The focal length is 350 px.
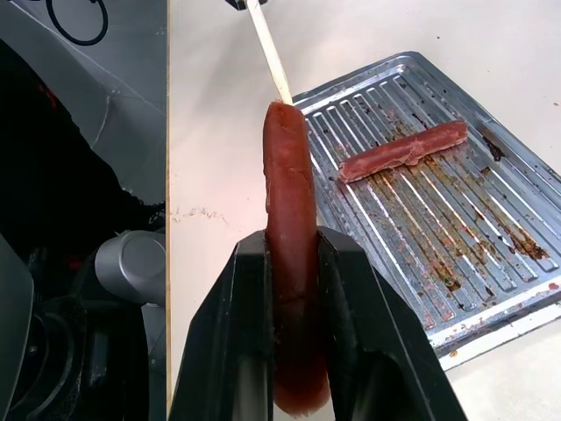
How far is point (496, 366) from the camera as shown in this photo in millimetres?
189

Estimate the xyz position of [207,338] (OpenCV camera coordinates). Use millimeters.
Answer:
(-12, 22, 60)

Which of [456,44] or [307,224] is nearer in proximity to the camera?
[307,224]

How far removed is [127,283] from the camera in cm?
40.5

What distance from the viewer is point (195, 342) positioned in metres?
0.060

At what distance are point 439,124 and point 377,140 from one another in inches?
1.78

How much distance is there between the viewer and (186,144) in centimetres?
34.0

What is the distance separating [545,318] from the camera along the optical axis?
187 mm

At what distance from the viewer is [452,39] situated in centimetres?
30.2

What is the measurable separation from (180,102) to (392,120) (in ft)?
0.733

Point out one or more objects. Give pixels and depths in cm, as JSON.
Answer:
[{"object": "sausage", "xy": [287, 175], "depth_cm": 9.4}]

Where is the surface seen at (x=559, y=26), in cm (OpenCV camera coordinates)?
(23.0, -14.8, 27.6)

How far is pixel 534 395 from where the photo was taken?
0.589ft

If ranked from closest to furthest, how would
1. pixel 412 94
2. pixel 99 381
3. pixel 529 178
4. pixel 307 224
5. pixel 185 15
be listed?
1. pixel 307 224
2. pixel 529 178
3. pixel 412 94
4. pixel 99 381
5. pixel 185 15

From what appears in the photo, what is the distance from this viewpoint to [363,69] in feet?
0.973

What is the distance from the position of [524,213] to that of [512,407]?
110 millimetres

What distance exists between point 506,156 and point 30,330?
384mm
